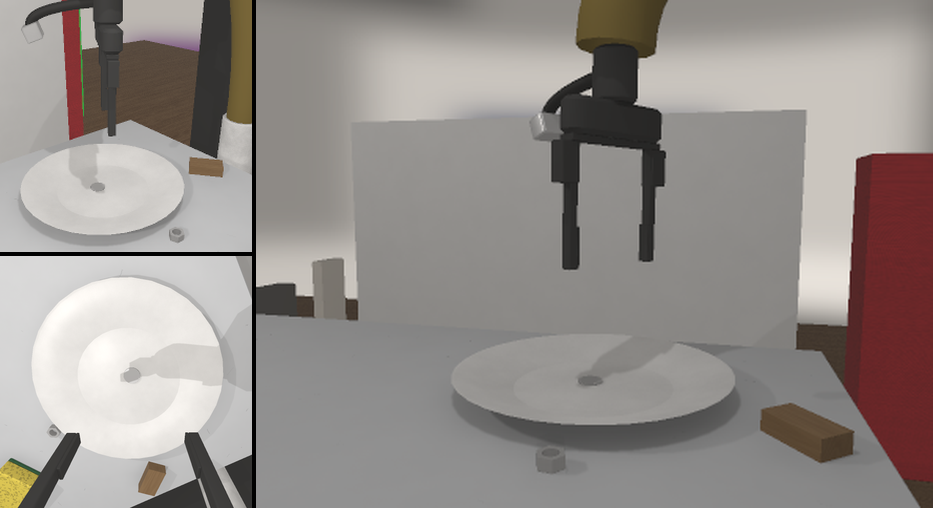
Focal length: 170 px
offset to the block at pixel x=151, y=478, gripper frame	right by 2.5 cm; down by 17.6 cm; forward by 10.3 cm
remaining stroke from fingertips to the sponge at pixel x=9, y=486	9.2 cm
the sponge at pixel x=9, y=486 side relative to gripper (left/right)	left
